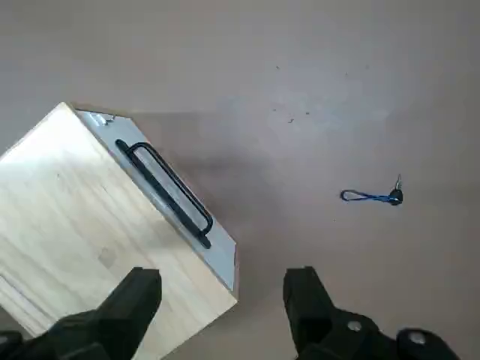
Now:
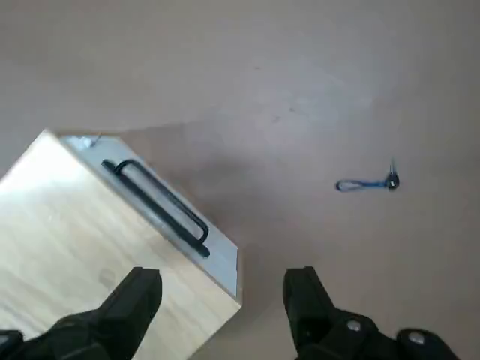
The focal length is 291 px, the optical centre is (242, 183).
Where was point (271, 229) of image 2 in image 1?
[270, 229]
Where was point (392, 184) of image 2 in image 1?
[396, 200]
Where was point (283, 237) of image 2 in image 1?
[282, 238]
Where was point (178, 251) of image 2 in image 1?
[181, 239]
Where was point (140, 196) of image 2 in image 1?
[149, 179]
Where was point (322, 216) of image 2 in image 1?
[322, 222]
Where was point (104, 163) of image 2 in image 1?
[117, 142]
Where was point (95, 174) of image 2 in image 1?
[108, 152]
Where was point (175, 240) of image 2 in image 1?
[180, 228]
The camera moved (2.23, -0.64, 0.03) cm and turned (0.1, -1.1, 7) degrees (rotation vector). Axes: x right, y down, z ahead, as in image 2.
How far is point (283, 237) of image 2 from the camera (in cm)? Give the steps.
Match in image 1: (282, 238)
Lens distortion: small
Without the rotation = (282, 238) rotated by (-0.1, 1.1, -7) degrees = (294, 233)
Shift in x = 294 − 283 = 11 px
Pixels from centre = 294 − 242 = 52 px
Depth = (focal length × move right − pixels from centre × move ahead) ÷ shift = (291 × 2.23 − 52 × 0.03) ÷ 11 = (648.93 − 1.56) ÷ 11 = 647.37 ÷ 11 = 58.9 cm
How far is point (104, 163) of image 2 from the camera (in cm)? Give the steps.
Match in image 1: (117, 142)
Lens distortion: small
Without the rotation = (117, 142) rotated by (-0.1, 1.1, -7) degrees = (120, 158)
Shift in x = 120 − 104 = 16 px
Pixels from centre = 120 − 242 = -122 px
Depth = (focal length × move right − pixels from centre × move ahead) ÷ shift = (291 × 2.23 − (-122) × 0.03) ÷ 16 = (648.93 − (-3.66)) ÷ 16 = 652.59 ÷ 16 = 40.8 cm
